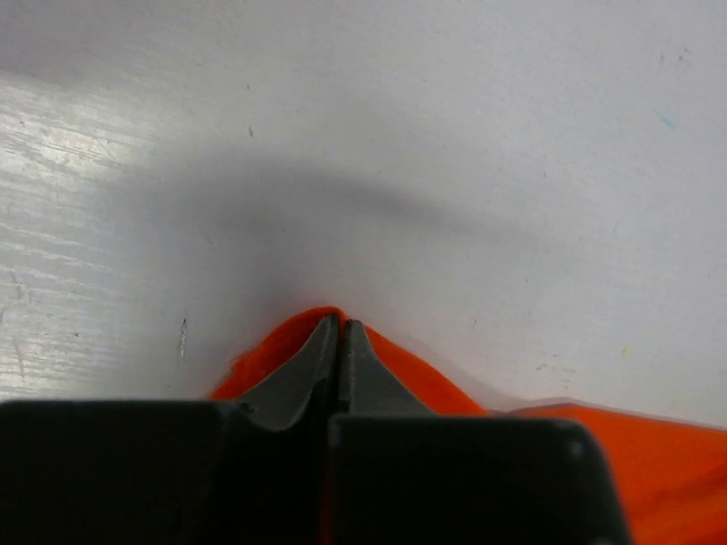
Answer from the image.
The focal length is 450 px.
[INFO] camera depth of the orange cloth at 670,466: 28.2cm.
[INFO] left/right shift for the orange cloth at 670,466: Right: 20.4cm.
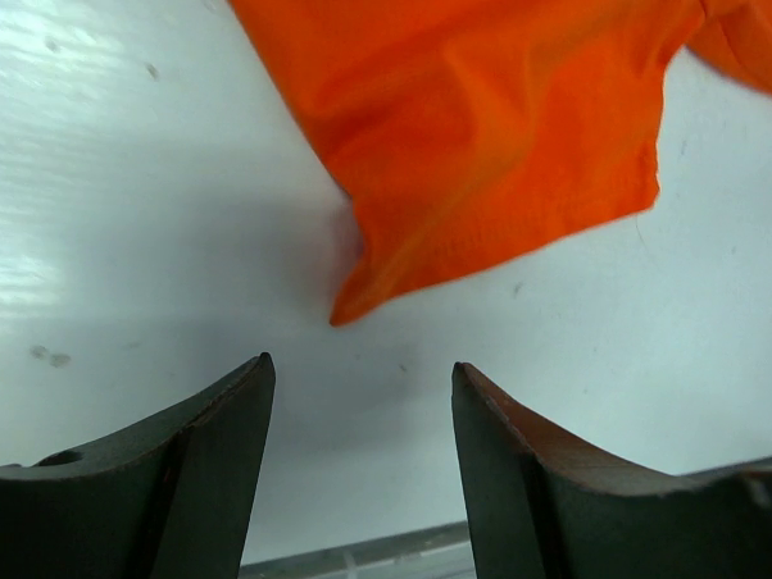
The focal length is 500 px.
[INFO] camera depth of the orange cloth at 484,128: 15.0cm.
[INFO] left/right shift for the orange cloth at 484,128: Right: 3.6cm.
